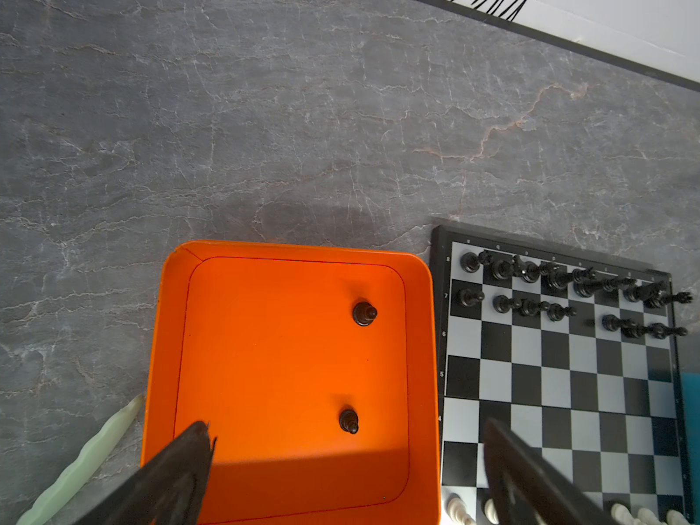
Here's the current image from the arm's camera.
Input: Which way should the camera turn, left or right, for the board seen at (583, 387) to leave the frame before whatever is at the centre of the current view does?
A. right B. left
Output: B
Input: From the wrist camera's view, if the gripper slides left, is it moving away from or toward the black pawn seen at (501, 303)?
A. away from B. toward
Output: A
